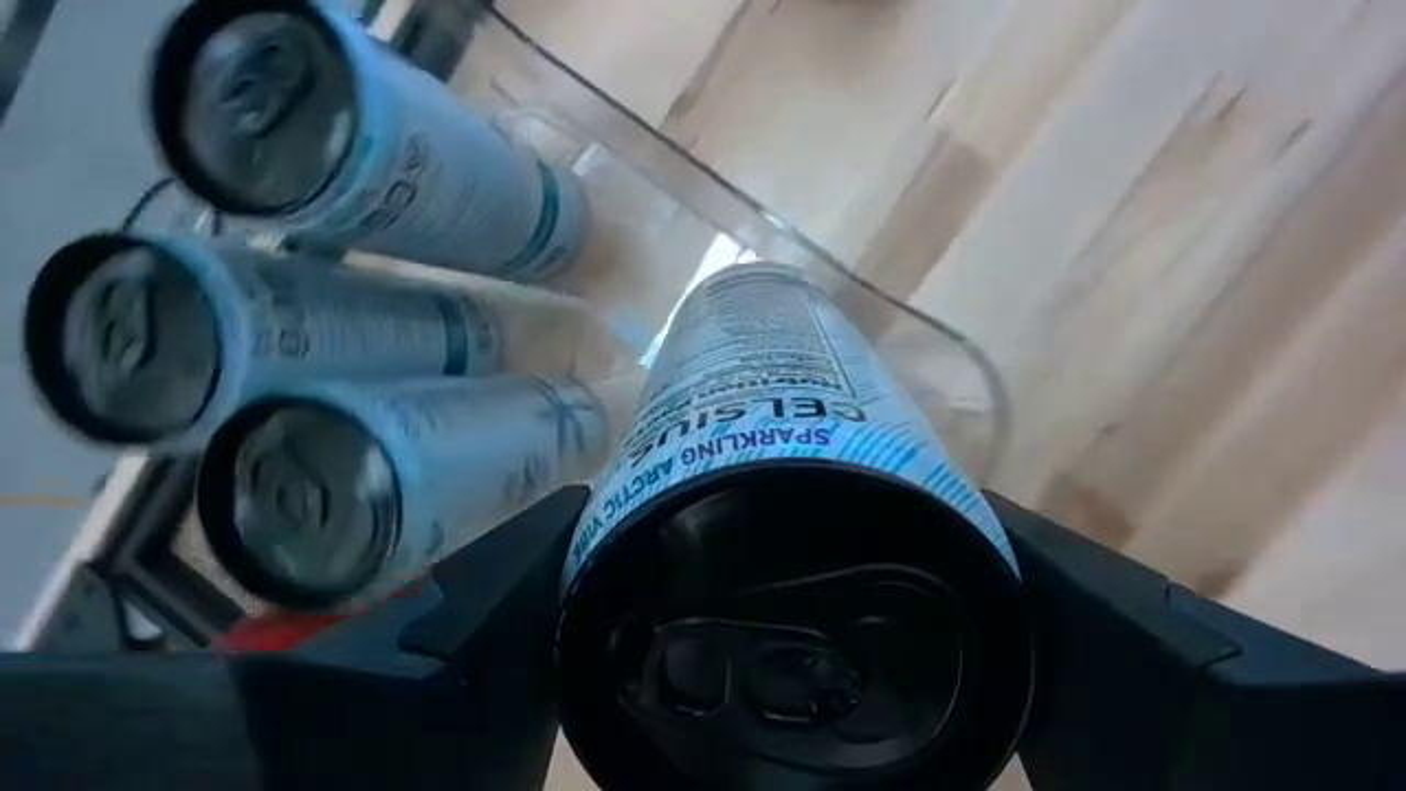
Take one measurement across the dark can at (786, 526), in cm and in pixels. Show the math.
Real size ≈ 4.8 cm
Edge pixels: (578, 526), (1000, 526)
Size in the image = 1000 − 578 = 422 px
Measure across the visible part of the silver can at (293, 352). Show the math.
Real size ≈ 15.5 cm
Edge pixels: (26, 332), (497, 368)
Size in the image = √((497 − 26)² + (368 − 332)²) = 472 px
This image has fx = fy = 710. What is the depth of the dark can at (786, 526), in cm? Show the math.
Depth = focal length × real size ÷ size in the image = 710 × 4.8 ÷ 422 = 8.1 cm
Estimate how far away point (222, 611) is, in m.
0.350
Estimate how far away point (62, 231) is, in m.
1.335
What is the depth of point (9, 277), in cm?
136.1
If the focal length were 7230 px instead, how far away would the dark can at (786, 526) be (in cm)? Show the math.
Depth = focal length × real size ÷ size in the image = 7230 × 4.8 ÷ 422 = 82.2 cm
